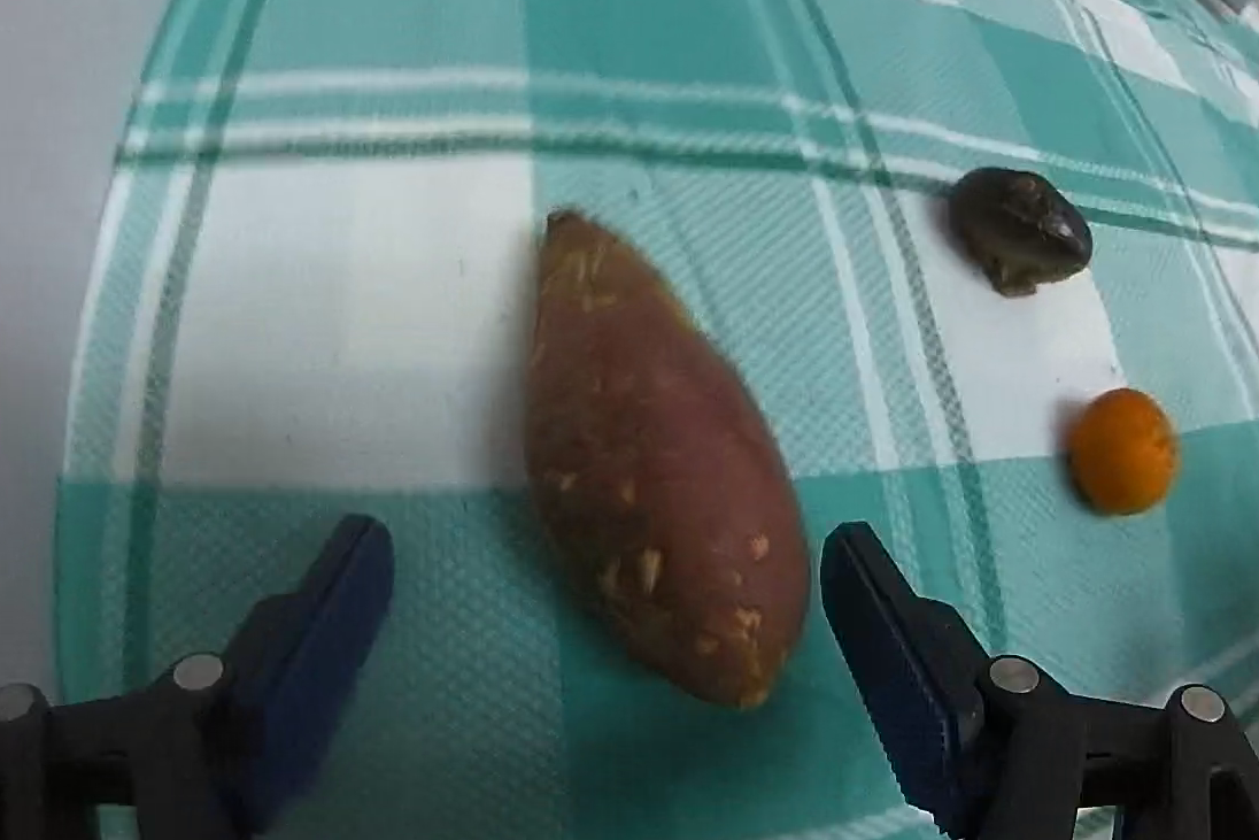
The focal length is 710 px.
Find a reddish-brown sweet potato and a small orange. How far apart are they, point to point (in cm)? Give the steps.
Reddish-brown sweet potato: at (655, 455), depth ≈ 9.7 cm
Small orange: at (1121, 449), depth ≈ 13.7 cm
Offset in the image plane ≈ 11.8 cm
Depth offset = 13.7 - 9.7 = 4.0 cm
Distance = √(offset in the image plane² + depth offset²) = √(11.8² + 4.0²) = 12.5 cm
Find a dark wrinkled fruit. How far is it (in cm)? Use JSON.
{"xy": [1018, 228], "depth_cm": 15.6}
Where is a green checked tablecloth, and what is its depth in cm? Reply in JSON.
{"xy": [615, 41], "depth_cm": 18.3}
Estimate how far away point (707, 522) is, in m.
0.09
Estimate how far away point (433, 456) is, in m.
0.13
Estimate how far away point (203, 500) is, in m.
0.12
